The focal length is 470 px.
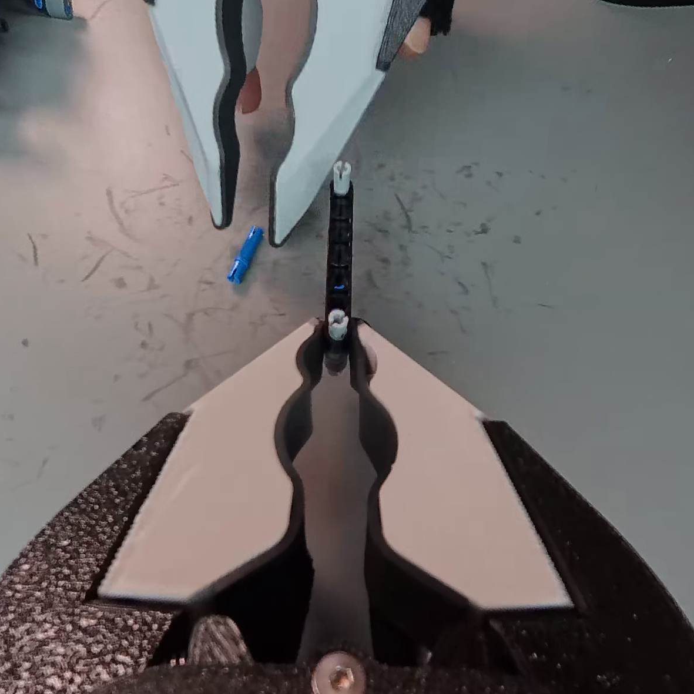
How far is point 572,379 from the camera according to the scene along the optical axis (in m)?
0.174

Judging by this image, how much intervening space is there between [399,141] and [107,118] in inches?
4.82

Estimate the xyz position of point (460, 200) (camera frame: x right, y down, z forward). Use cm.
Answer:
(4.6, -5.9, 19.9)

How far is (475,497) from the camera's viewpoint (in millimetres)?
78

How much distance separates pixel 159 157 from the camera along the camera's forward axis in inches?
7.72

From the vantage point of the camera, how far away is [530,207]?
0.200 m

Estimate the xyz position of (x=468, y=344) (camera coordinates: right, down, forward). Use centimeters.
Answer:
(4.5, 0.0, 17.6)

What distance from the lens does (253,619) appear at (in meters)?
0.069

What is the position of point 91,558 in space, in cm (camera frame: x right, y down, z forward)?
(-3.7, 3.1, 6.6)

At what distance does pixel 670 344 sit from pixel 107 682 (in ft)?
0.661

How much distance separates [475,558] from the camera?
6.8 centimetres

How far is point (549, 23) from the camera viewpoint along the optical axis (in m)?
0.239

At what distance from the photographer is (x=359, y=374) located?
0.120m

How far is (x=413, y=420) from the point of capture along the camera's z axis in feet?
0.313

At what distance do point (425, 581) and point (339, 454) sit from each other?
0.094m

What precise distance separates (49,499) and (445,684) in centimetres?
14.3
